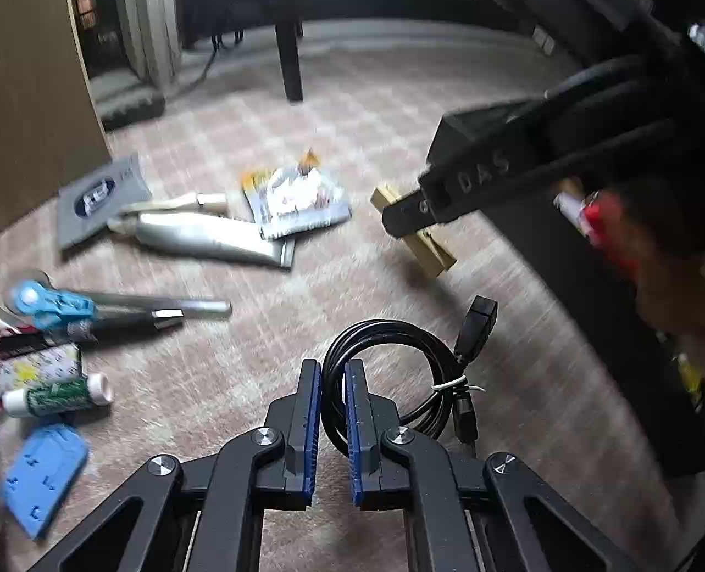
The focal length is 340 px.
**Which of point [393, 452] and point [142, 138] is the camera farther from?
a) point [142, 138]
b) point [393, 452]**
a)

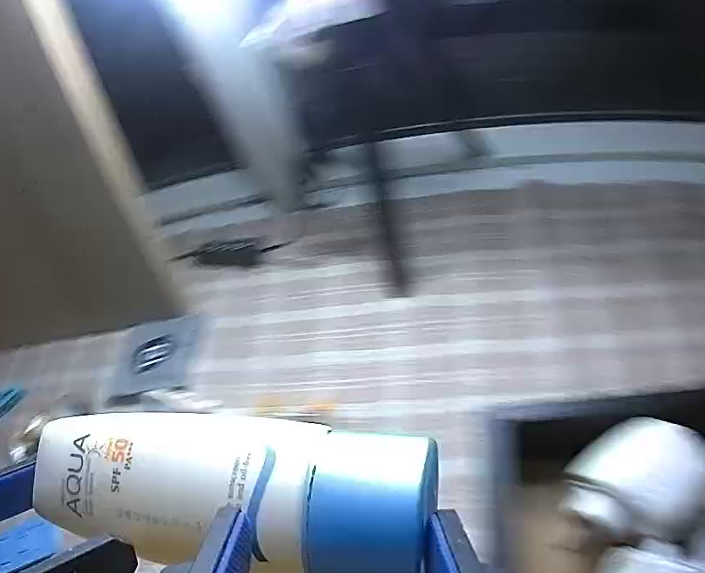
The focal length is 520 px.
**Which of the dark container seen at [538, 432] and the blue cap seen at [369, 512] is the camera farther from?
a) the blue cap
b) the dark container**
b)

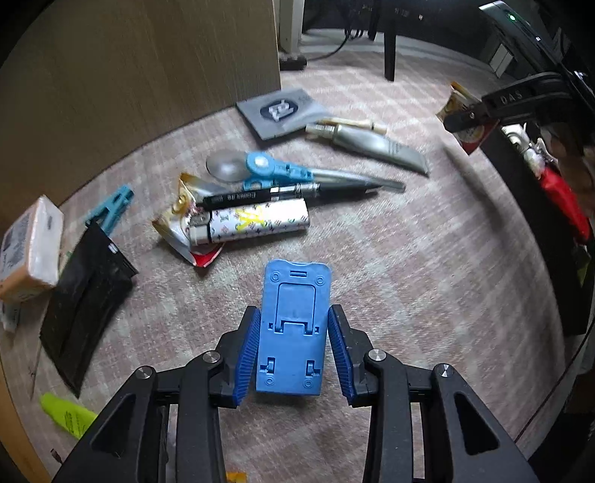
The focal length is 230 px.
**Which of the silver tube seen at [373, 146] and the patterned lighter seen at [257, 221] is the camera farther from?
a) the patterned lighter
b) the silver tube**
b)

